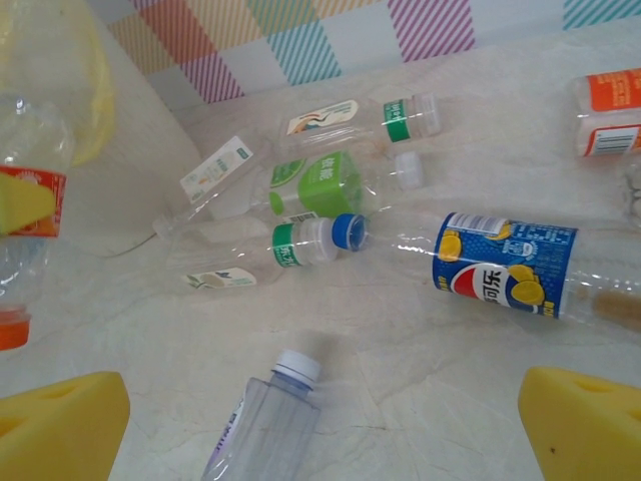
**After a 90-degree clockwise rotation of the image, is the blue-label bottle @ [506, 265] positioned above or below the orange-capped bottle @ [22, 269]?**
Below.

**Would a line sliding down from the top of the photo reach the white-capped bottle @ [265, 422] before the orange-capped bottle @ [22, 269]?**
No.

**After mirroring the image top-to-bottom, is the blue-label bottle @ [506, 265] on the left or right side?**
Right.

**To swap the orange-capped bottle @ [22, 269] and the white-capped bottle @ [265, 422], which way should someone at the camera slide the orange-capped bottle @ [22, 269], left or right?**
Right.

